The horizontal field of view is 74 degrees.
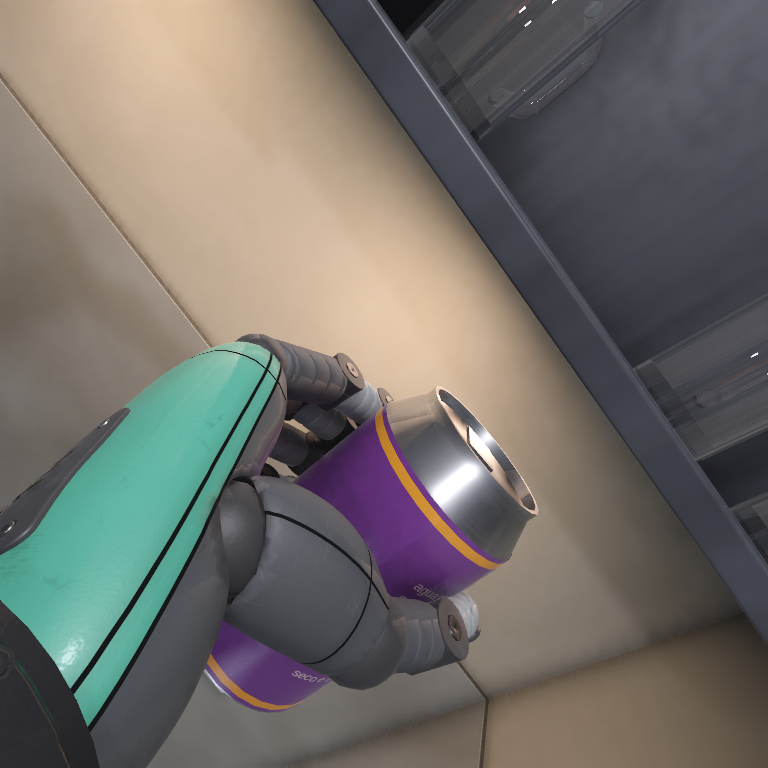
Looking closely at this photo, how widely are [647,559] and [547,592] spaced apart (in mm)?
115

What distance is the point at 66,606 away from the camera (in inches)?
2.63

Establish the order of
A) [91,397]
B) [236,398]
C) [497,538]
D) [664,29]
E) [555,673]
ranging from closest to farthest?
1. [236,398]
2. [497,538]
3. [664,29]
4. [555,673]
5. [91,397]

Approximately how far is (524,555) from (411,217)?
390 mm

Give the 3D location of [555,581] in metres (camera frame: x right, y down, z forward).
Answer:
(0.194, 0.224, 0.581)

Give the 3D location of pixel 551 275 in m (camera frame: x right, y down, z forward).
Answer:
(0.069, -0.045, 0.212)

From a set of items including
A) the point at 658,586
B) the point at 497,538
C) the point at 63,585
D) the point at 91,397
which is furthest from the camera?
the point at 91,397

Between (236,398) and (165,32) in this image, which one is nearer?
(236,398)

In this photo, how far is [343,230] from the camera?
1.716 feet

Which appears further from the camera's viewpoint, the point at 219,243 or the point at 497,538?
the point at 219,243

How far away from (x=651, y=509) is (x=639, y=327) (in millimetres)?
197

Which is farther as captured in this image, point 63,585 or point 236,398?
point 236,398

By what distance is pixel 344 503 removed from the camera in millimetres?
156

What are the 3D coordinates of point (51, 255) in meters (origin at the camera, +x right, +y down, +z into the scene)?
(-0.403, -0.156, 0.621)

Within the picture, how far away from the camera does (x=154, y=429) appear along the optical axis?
9.6cm

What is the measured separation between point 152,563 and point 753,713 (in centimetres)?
57.7

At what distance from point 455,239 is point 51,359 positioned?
54.5 centimetres

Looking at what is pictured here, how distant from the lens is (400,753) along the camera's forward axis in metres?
0.665

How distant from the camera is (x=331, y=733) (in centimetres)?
74.5

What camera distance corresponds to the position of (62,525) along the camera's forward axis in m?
0.076

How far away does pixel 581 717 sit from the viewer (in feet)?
1.805

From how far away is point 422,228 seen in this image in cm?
50.2

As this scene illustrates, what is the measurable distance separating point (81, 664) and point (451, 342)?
48.4 cm
